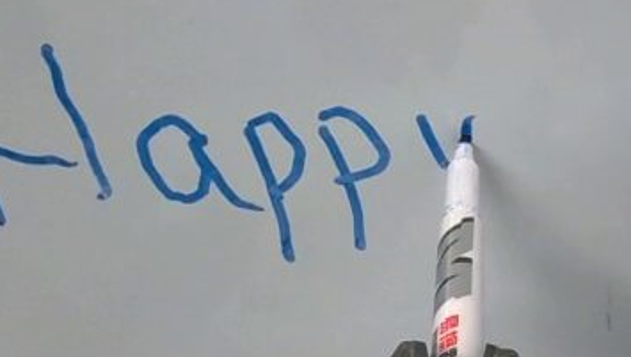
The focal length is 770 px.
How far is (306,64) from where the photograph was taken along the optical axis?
0.645 feet

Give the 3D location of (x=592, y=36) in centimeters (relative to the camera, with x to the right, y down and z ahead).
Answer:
(6.8, -3.6, 18.5)

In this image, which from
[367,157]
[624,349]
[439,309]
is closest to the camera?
[439,309]

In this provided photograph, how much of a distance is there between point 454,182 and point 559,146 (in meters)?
0.04

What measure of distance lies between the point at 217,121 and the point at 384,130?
1.63 inches

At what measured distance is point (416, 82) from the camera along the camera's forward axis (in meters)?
0.20

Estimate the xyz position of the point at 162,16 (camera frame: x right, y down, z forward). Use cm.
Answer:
(-3.3, -3.6, 19.4)

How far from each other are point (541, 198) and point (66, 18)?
12.4cm

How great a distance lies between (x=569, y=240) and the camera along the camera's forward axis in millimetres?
215

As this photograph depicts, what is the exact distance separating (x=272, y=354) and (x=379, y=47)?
0.342 ft

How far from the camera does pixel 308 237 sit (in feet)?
0.73

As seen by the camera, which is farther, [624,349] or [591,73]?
[624,349]

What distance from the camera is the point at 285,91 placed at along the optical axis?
0.20 metres

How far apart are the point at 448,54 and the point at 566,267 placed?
75 mm

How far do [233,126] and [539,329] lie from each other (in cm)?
11.0

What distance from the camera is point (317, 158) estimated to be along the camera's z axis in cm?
20.9

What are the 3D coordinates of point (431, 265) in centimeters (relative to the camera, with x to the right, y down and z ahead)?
(3.4, 2.5, 22.3)

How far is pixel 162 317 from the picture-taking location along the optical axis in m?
0.24

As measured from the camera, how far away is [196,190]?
21.7cm

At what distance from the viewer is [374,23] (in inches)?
7.47

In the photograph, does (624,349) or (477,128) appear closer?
(477,128)

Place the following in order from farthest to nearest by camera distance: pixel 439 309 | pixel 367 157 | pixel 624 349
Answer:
pixel 624 349 → pixel 367 157 → pixel 439 309

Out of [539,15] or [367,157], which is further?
[367,157]
